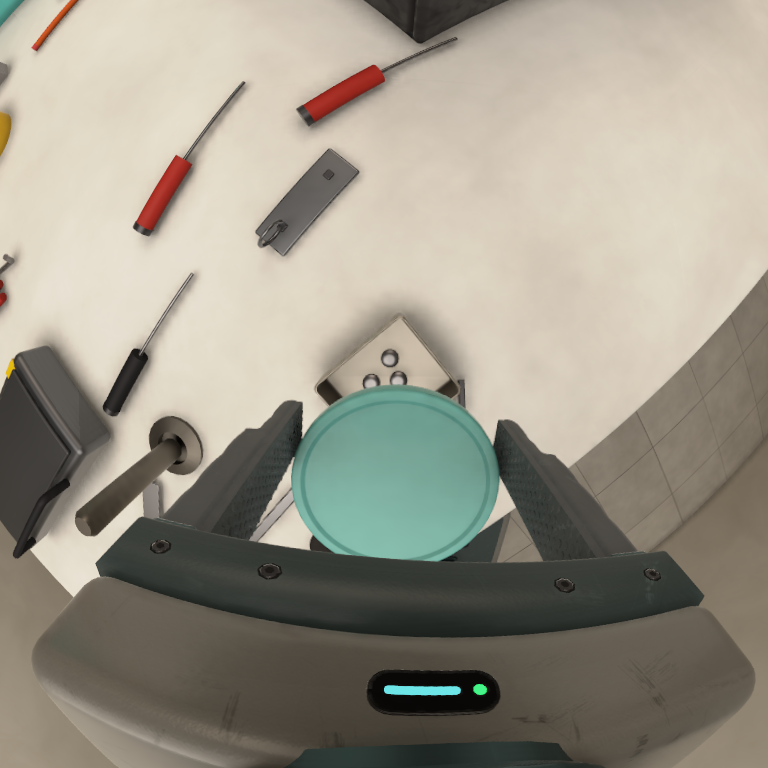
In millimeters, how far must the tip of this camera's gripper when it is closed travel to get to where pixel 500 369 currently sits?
348

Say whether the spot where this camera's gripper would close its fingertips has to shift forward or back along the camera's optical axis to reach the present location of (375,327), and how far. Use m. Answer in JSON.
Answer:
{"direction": "forward", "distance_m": 0.298}

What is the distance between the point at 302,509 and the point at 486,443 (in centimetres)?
9.8

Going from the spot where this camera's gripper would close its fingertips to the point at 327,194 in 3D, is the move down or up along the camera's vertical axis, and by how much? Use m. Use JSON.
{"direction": "up", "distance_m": 0.268}

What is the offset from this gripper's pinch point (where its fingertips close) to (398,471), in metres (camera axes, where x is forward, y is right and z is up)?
(-0.022, -0.001, -0.017)

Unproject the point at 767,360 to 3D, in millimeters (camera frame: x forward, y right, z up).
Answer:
(1208, 1827, 112)

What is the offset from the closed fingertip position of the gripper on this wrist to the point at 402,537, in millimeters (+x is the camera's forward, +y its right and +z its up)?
(-12, 2, -55)

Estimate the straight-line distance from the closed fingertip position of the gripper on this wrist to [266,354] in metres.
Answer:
0.359

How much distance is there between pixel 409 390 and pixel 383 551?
92 mm

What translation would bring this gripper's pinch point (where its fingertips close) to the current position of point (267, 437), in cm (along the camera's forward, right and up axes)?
(-5.4, -5.6, 0.4)

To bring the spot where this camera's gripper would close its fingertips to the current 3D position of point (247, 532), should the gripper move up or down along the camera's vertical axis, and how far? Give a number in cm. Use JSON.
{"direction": "down", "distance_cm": 2.4}

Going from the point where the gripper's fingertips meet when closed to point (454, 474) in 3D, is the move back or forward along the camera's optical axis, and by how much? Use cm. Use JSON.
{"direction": "back", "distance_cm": 2.2}

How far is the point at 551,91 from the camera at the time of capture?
1.345ft

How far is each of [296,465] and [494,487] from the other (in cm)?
9.8

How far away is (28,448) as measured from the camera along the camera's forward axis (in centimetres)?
46.0

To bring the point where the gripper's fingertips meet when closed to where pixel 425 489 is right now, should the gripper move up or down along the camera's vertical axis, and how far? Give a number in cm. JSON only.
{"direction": "down", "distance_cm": 2.7}

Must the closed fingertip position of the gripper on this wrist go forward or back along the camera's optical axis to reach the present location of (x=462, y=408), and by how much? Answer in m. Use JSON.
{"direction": "back", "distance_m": 0.030}

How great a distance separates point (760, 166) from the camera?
1.322ft

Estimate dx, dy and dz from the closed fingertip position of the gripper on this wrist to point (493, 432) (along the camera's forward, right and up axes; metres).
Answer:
(0.333, 0.149, -0.044)

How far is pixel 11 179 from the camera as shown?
431 millimetres
